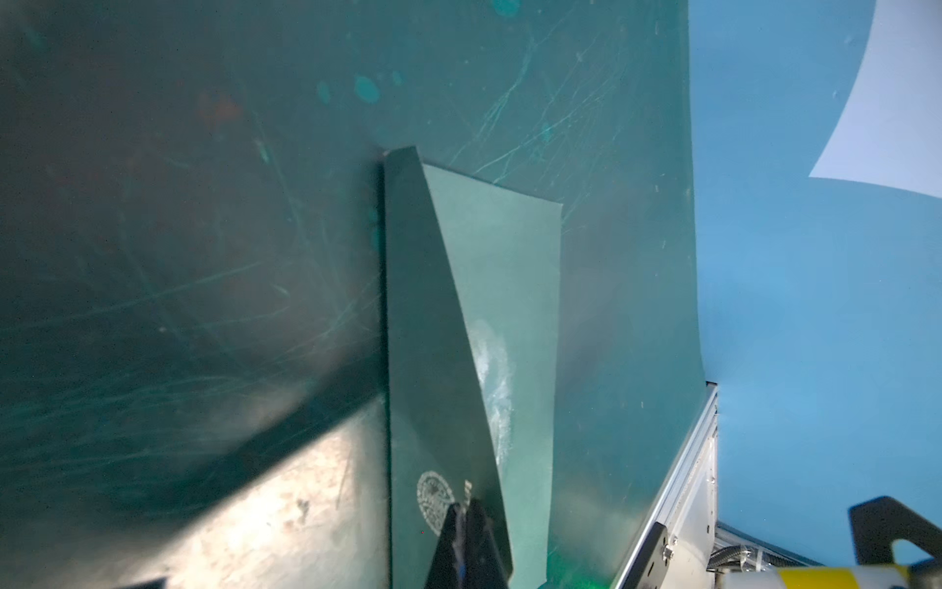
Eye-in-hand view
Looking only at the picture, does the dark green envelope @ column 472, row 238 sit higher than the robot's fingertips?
yes

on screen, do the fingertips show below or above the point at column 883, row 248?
below

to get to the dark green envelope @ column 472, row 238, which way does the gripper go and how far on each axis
0.003 meters to the right, 0.049 meters up and 0.083 meters forward

